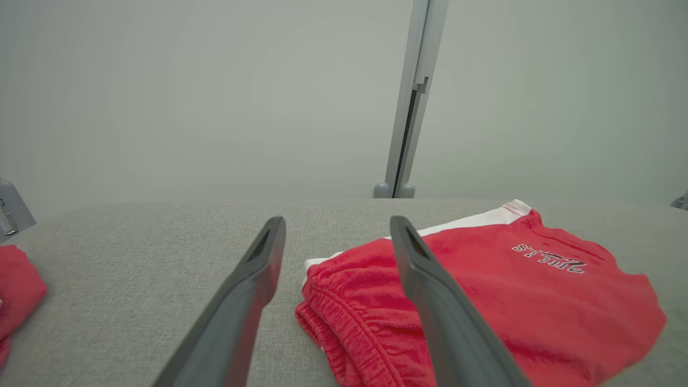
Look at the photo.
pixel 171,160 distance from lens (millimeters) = 630
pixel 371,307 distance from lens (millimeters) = 159
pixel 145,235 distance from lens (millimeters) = 278
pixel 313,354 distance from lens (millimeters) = 171
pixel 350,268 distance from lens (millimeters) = 178
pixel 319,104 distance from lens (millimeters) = 596
